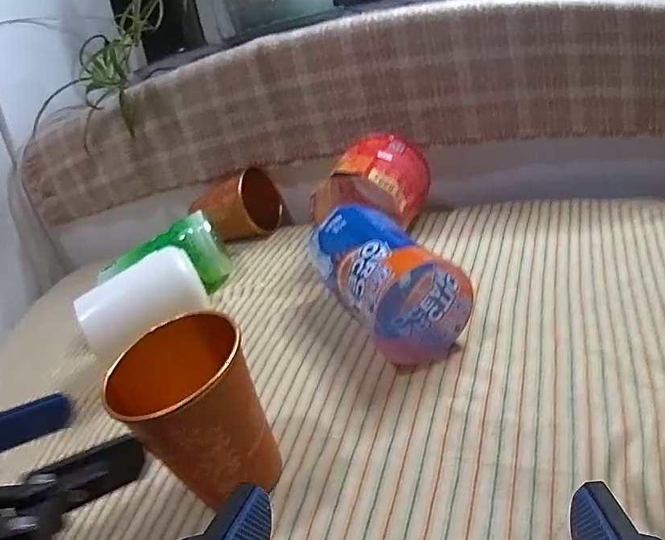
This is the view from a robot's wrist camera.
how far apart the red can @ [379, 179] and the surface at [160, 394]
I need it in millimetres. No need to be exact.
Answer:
221
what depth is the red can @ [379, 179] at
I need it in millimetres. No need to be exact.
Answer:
367
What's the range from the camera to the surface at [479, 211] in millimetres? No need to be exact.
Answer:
431
